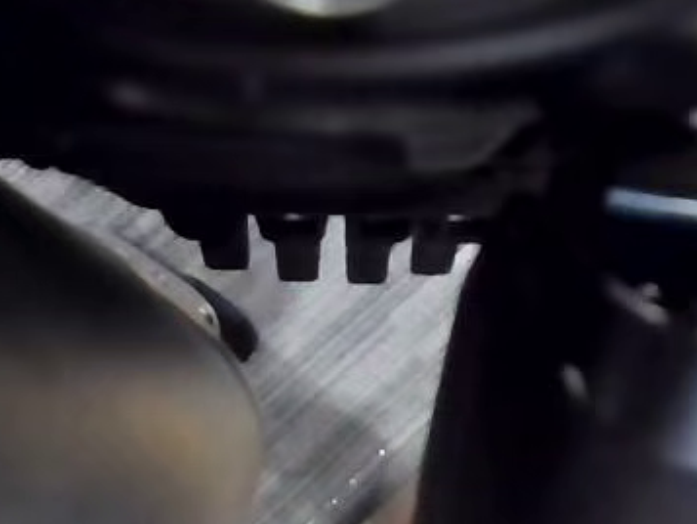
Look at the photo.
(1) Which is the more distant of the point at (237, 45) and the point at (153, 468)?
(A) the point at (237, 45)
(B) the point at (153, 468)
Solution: (B)
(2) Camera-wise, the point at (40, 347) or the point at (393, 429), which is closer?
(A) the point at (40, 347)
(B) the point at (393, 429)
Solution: (A)
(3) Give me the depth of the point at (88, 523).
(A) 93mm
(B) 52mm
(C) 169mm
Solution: (A)
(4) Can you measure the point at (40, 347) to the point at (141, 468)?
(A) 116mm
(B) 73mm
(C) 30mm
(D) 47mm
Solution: (C)
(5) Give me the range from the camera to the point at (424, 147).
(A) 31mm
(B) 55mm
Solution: (B)
